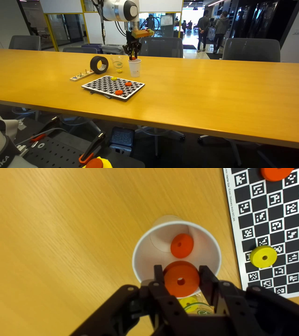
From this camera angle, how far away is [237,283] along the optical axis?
1.002ft

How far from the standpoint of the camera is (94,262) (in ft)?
0.980

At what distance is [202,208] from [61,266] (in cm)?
25.8

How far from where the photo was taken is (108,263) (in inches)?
11.75

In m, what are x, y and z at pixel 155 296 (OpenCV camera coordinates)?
(0.004, 0.028, 0.108)

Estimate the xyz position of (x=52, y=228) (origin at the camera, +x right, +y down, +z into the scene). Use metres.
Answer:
(-0.158, -0.040, 0.277)

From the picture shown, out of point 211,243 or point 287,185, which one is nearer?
point 211,243

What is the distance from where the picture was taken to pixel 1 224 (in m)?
0.277

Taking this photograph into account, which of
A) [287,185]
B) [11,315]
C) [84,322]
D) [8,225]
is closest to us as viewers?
[84,322]

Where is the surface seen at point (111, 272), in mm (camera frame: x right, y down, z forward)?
(-69, 35, 305)

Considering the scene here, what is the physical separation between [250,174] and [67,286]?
1.133 ft

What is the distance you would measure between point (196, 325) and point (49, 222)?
27.6cm

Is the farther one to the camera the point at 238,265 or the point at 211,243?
the point at 238,265

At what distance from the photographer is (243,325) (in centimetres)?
7.8

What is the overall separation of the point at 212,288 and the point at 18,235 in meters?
0.312

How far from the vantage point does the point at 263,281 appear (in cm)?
29.2

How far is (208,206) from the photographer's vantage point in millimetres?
256

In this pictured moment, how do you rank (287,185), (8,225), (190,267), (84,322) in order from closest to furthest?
(84,322)
(190,267)
(287,185)
(8,225)

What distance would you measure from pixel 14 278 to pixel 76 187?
0.701ft

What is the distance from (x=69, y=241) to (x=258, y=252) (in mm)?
300

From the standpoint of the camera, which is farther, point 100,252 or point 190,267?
point 100,252

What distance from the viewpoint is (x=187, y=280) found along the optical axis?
0.163 meters

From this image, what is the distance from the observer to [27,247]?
292mm
